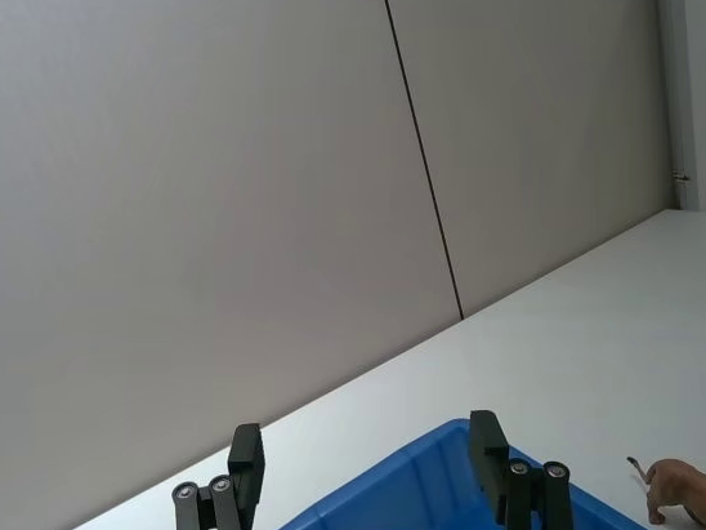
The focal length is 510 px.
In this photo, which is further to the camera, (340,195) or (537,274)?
(537,274)

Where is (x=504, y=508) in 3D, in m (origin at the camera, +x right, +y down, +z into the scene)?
(0.044, 0.070, 0.147)

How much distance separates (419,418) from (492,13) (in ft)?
1.55

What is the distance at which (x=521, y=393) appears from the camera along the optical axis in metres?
0.48

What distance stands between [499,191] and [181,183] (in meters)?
0.40

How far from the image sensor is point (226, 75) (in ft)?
1.55

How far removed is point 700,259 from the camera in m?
0.64

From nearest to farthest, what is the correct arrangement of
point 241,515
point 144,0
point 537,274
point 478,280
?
point 241,515, point 144,0, point 478,280, point 537,274

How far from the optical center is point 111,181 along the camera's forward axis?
43.7 cm

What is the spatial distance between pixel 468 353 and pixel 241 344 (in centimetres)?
25.1

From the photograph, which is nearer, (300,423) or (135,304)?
(135,304)

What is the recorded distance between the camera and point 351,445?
1.552 feet

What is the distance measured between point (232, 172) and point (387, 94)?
0.641ft

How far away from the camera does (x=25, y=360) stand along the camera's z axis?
42.0 cm

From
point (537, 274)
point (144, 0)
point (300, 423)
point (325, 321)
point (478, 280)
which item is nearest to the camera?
point (144, 0)

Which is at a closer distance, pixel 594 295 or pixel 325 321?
pixel 325 321

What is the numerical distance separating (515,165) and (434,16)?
8.39 inches

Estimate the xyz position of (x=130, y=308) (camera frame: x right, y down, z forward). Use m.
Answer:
(-0.203, 0.040, 0.457)

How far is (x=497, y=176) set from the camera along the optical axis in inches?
25.57

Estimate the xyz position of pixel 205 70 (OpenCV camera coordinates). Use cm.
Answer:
(-13.6, -18.0, 46.2)

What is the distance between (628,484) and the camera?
1.175 ft

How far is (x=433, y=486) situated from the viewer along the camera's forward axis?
0.35m

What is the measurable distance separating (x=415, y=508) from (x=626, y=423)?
196 millimetres
